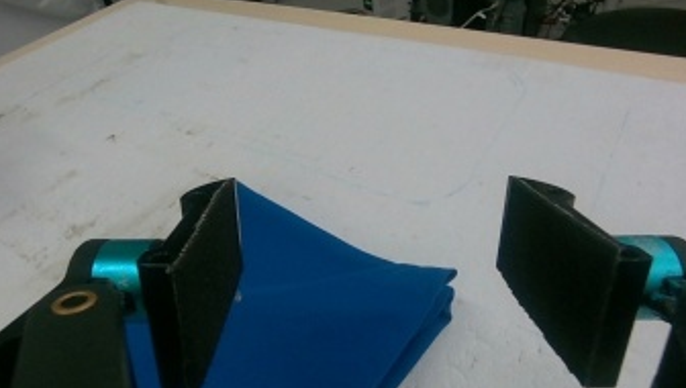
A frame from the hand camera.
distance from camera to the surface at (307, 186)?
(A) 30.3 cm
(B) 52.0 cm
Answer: A
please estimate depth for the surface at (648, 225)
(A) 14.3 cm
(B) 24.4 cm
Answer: B
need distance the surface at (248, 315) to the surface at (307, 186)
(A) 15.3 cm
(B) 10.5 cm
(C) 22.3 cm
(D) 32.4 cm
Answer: B
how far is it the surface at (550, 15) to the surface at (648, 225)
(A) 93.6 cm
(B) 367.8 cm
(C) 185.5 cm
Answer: C
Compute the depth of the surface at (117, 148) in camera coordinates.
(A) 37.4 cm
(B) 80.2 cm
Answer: A
